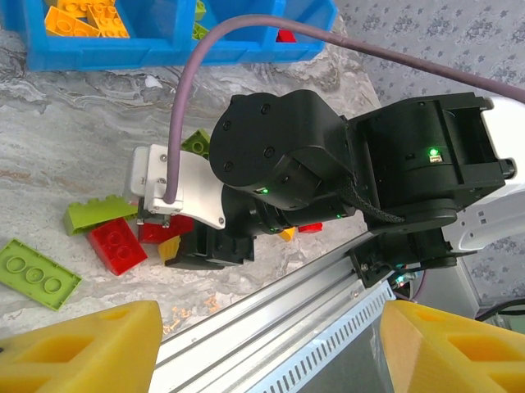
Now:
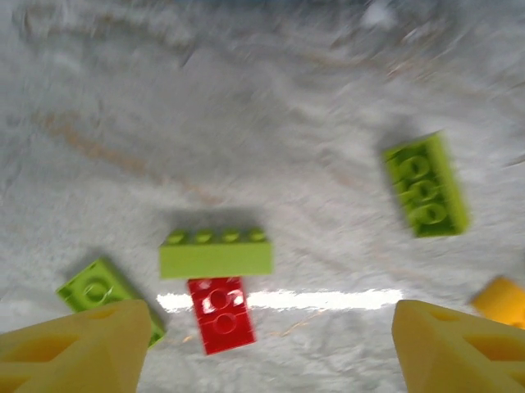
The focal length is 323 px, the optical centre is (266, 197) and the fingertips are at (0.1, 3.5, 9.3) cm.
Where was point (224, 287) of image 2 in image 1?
[116, 228]
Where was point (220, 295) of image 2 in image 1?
[115, 235]
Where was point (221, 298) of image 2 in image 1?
[117, 236]
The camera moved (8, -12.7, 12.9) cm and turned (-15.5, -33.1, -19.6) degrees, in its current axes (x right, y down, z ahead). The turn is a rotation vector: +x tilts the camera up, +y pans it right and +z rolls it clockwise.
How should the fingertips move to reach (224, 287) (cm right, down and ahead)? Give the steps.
Match in image 1: (116, 228)
Lens distortion: small
Corrected for the turn = (116, 228) rotated by (15.5, 33.1, 19.6) degrees = (322, 122)
Shift in y = 122 - 287 = -165 px
Pixels from centre = 122 - 197 = -75 px
Depth = (focal length · move down - pixels from centre · move ahead) / shift = (323 · (-12.7) - (-75) · 12.9) / (-165) = (-4102.1 - (-967.5)) / (-165) = -3134.6 / (-165) = 19.0 cm
Right of the camera = (x - centre x) · depth / focal length = (224 - 266) · 19.0 / 323 = -2.5 cm
Down from the camera = (y - centre y) · depth / focal length = (287 - 197) · 19.0 / 323 = 5.3 cm
Offset = (right, down, depth) - fingertips = (-2.5, 5.3, 19.0) - (0.1, 3.5, 9.3) = (-2.6, 1.8, 9.7) cm
Would the fingertips close on that exact spot? no
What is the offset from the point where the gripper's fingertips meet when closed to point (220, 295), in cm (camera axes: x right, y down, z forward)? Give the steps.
Match in image 1: (115, 235)
Lens distortion: small
Corrected for the turn = (115, 235) rotated by (15.5, 33.1, 19.6) degrees = (320, 129)
Shift in y = 129 - 295 = -166 px
Pixels from centre = 129 - 197 = -68 px
Depth = (focal length · move down - pixels from centre · move ahead) / shift = (323 · (-12.7) - (-68) · 12.9) / (-166) = (-4102.1 - (-877.2)) / (-166) = -3224.9 / (-166) = 19.4 cm
Right of the camera = (x - centre x) · depth / focal length = (220 - 266) · 19.4 / 323 = -2.8 cm
Down from the camera = (y - centre y) · depth / focal length = (295 - 197) · 19.4 / 323 = 5.9 cm
Offset = (right, down, depth) - fingertips = (-2.8, 5.9, 19.4) - (0.1, 3.5, 9.3) = (-2.9, 2.4, 10.1) cm
Would the fingertips close on that exact spot? no
